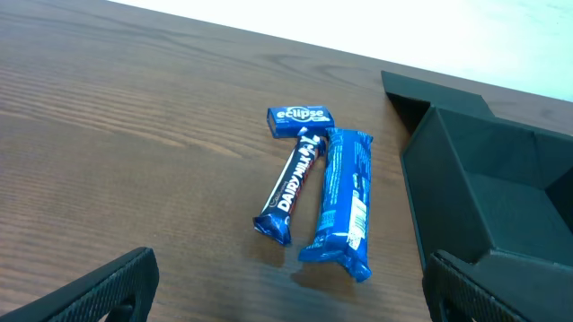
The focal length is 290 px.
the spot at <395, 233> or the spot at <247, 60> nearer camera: the spot at <395, 233>
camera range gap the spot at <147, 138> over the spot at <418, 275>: 57 mm
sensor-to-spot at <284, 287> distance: 229 mm
